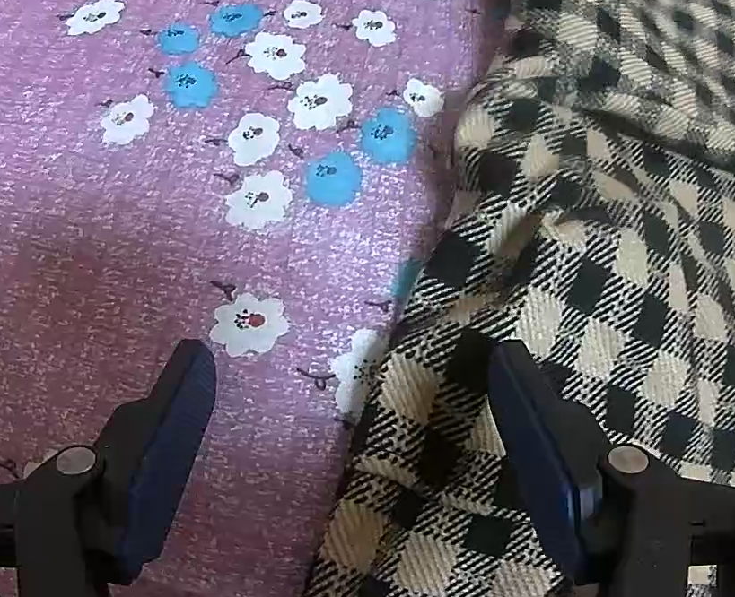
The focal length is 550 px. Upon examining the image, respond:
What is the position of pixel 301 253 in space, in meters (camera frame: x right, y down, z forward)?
(-0.019, -0.013, 0.160)

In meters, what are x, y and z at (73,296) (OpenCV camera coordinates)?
(-0.084, 0.002, 0.143)

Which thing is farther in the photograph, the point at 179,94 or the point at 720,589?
the point at 179,94

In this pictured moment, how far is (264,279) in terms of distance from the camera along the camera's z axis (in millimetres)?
155

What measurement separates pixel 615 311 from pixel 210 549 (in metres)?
0.125

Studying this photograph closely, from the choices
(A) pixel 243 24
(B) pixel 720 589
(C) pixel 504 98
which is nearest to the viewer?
(B) pixel 720 589

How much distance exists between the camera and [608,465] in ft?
0.259

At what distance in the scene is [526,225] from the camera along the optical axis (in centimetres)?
15.1

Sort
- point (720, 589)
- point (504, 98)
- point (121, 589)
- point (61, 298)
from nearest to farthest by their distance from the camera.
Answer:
1. point (720, 589)
2. point (121, 589)
3. point (61, 298)
4. point (504, 98)

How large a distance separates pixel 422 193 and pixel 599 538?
12.6 centimetres

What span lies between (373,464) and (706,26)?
251 millimetres

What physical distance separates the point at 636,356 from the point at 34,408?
16.8 cm

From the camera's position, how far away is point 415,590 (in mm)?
125

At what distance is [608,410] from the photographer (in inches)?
5.62

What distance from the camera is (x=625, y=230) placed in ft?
0.495

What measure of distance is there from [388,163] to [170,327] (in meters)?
0.086

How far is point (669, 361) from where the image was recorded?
0.496 feet

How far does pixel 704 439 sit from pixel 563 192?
0.092 m

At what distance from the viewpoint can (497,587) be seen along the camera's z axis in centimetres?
12.6

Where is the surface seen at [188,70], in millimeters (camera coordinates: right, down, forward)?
(-65, -81, 180)

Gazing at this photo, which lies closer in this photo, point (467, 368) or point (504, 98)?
point (467, 368)

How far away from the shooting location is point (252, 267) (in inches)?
6.14

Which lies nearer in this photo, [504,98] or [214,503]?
[214,503]
